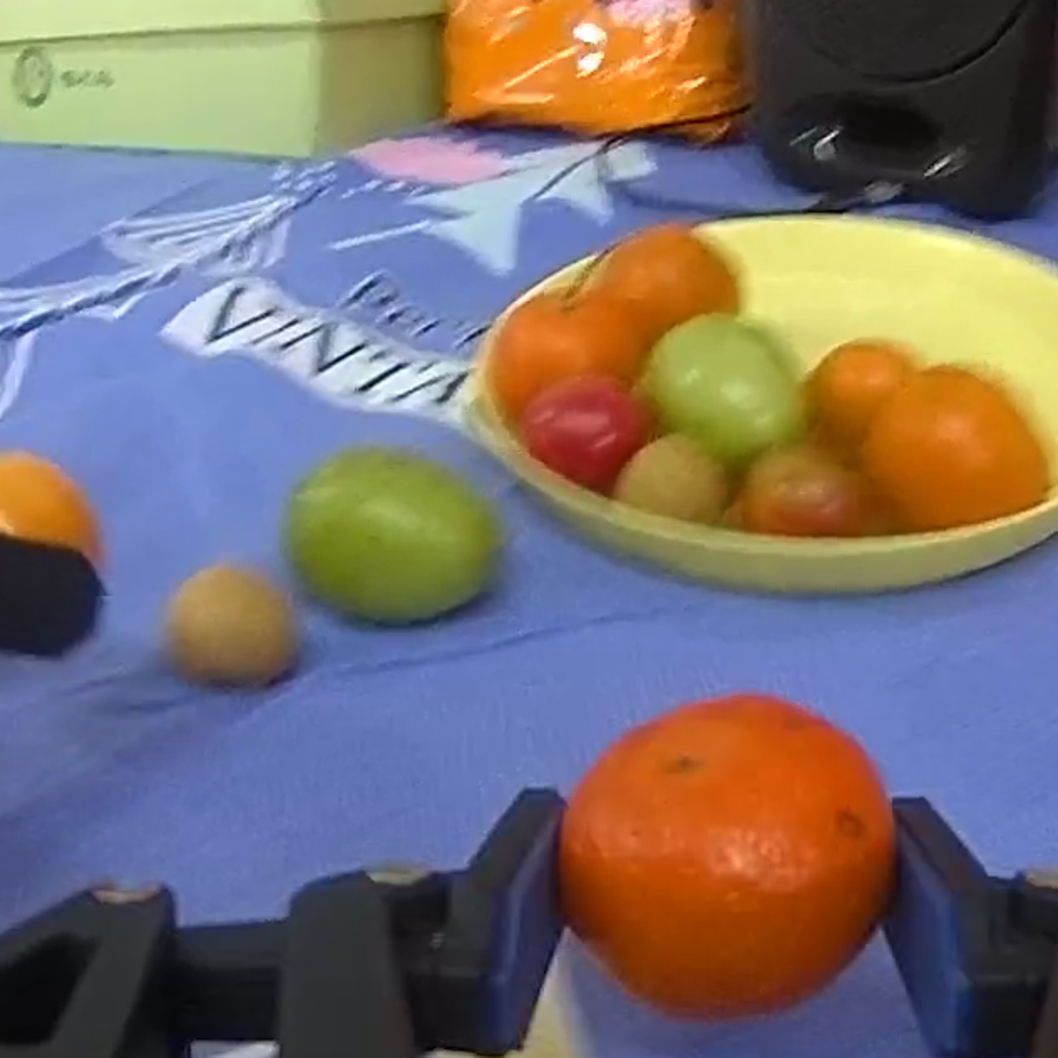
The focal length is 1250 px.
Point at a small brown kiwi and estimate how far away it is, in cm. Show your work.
Position in the image: (230, 626)
Endpoints: (227, 688), (241, 566)
Span in pixels = √((241 − 227)² + (688 − 566)²) = 123 px
True span ≈ 2.5 cm
Depth = focal length × true span / span in pixels = 1250 × 2.5 / 123 = 25.4 cm
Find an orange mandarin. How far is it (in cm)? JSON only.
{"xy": [727, 852], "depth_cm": 11.5}
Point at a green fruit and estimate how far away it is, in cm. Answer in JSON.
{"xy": [392, 538], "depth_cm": 24.9}
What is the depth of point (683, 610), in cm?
26.4
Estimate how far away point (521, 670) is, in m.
0.247
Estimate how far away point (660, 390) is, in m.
0.301
